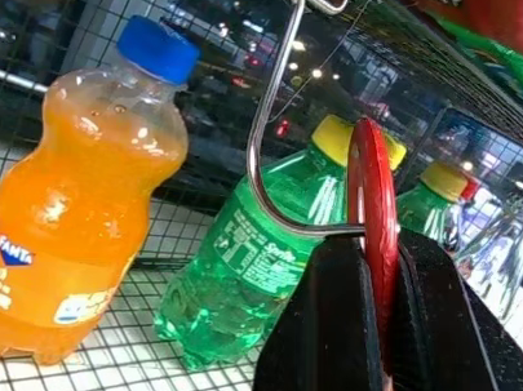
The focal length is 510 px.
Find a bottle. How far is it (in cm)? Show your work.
Pixel: (62, 234)
Opposite edges: (16, 165), (146, 230)
Apparent size = √((146 - 16)² + (230 - 165)²) = 145 px
Actual size ≈ 5.9 cm
Distance from the camera = focal length · actual size / apparent size = 510 · 5.9 / 145 = 20.8 cm
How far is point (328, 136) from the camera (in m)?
0.257
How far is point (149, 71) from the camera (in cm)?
19.8
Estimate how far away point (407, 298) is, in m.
0.074
